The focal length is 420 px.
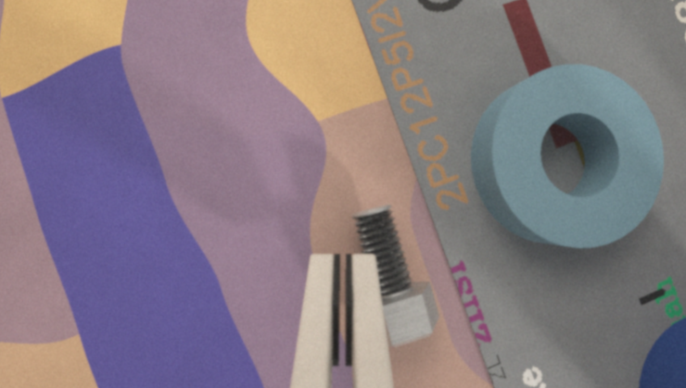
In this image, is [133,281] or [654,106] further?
[654,106]

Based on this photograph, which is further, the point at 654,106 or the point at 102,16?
the point at 654,106

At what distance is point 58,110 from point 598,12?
0.224m

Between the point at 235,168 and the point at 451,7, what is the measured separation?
0.365 feet

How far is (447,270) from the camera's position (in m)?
0.169

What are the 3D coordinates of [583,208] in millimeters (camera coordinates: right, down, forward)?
(90, 5, 155)

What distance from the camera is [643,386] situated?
0.173 meters

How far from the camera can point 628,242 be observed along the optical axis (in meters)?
0.177

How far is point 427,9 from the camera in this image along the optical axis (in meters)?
0.171

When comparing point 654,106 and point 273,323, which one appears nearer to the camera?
point 273,323

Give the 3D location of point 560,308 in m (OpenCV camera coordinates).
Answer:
(0.090, 0.047, 0.173)

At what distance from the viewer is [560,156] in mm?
175

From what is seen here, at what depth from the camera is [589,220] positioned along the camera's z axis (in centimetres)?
15.5

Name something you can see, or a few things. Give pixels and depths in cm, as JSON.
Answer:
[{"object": "bolt", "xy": [397, 291], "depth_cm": 14.8}]

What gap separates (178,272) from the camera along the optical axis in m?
0.157

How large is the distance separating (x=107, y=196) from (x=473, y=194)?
0.465 feet

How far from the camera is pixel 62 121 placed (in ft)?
0.507

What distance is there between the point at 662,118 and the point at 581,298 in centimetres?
8.7
